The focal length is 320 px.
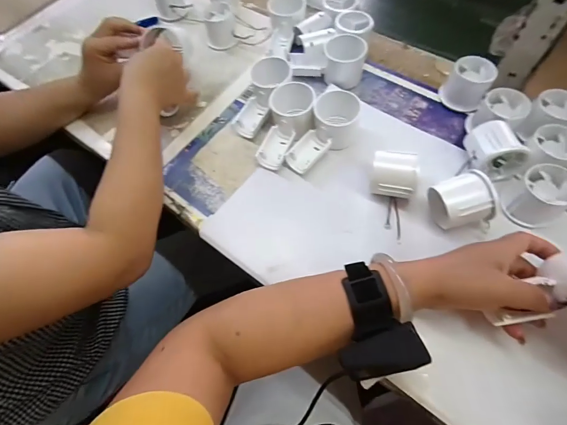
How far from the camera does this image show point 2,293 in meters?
0.256

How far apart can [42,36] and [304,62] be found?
1.687 ft

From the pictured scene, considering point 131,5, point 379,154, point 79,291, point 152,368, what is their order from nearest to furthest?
point 152,368
point 79,291
point 379,154
point 131,5

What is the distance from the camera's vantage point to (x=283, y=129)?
442 mm

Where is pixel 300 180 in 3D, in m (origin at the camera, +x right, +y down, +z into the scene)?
(0.023, -0.042, 0.423)

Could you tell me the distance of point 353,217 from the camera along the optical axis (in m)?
0.396

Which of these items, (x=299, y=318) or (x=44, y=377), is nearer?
(x=299, y=318)

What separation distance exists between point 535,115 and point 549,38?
0.088m

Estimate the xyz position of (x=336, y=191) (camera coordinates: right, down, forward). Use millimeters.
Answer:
(68, -28, 415)

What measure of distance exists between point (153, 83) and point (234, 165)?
5.44 inches

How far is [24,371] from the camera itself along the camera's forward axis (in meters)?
0.410

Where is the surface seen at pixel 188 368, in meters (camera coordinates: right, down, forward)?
(-0.079, 0.130, 0.274)

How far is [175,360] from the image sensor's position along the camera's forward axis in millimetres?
274

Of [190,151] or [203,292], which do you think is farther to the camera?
[203,292]

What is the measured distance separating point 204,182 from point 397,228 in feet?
0.815

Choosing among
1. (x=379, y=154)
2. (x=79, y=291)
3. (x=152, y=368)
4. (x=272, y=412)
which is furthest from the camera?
(x=272, y=412)

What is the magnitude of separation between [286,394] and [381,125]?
0.407 metres

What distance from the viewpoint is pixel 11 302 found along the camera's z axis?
264 mm

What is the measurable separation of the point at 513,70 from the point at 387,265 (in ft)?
1.103

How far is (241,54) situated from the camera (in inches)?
21.15

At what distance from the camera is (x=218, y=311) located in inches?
11.77

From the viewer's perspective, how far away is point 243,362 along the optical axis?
0.952 ft

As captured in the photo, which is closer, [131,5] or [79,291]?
[79,291]
